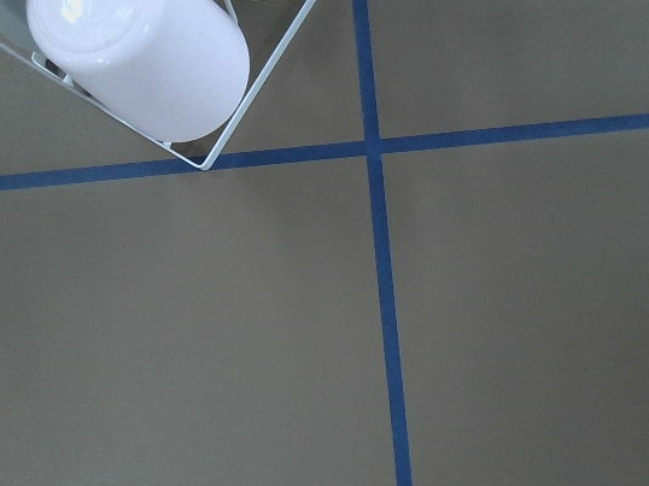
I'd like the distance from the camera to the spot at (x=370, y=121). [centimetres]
~36.7 centimetres
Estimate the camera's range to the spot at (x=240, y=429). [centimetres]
~36.8 centimetres
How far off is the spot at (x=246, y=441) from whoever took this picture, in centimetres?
~36.8 centimetres
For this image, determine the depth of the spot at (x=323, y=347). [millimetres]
~367 millimetres
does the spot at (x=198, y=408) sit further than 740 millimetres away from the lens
no
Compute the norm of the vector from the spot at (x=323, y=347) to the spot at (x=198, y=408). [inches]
~3.6 inches
